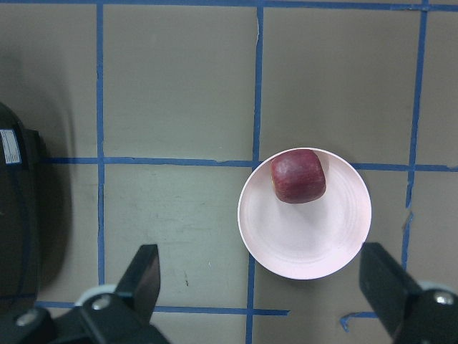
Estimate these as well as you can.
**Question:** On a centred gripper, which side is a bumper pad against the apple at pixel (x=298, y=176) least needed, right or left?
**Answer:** left

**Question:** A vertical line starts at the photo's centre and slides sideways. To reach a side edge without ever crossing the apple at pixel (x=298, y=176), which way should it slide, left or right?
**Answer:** left

